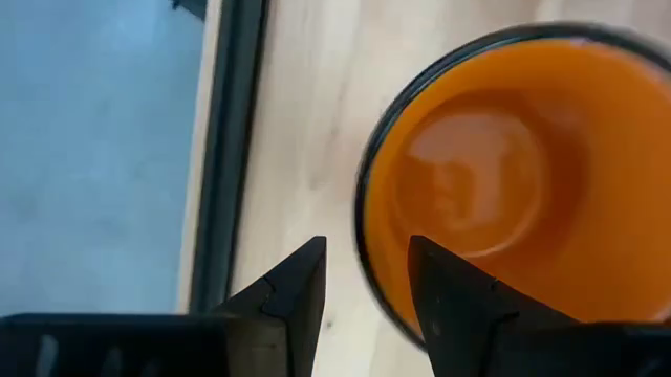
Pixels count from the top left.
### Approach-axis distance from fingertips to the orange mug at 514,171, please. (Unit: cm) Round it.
6 centimeters more.

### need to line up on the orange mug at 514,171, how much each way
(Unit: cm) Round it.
Approximately 8 centimeters right and 1 centimeter up.

